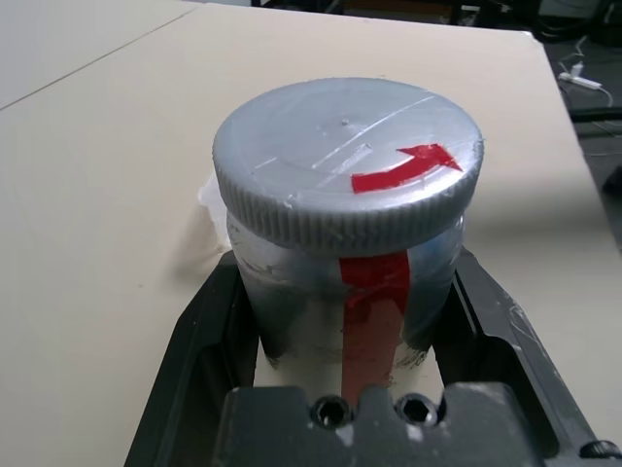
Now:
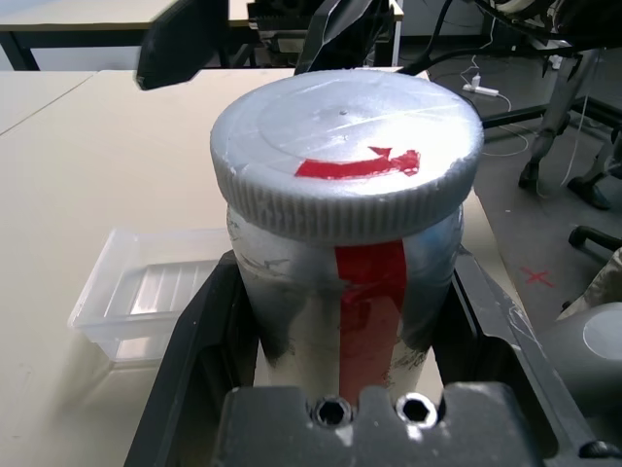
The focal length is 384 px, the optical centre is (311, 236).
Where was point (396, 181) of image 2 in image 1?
moved
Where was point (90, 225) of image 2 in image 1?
[195, 132]
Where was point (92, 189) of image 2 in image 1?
[197, 103]
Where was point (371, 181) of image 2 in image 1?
moved
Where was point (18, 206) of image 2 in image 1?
[134, 108]
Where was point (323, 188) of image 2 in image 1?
moved
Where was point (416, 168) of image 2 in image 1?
moved
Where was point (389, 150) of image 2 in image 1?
moved
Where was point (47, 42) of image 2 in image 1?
out of view
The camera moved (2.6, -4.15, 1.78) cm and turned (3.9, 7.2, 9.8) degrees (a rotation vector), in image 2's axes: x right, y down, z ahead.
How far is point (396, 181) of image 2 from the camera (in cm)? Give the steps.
In image 1: it moved, so can't triangulate
Depth by eye ≈ 6.2 cm
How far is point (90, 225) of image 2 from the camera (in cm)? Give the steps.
In image 1: (195, 132)
Lens distortion: small
Without the rotation = (195, 132) rotated by (-3.9, -7.2, -9.8) degrees = (128, 181)
Shift in y = 181 - 225 = -44 px
Pixels from centre = 181 - 236 = -55 px
Depth = (focal length · move down - pixels from centre · move ahead) / shift = (384 · (-4.15) - (-55) · 1.78) / (-44) = (-1593.6 - (-97.9)) / (-44) = -1495.7 / (-44) = 34.0 cm
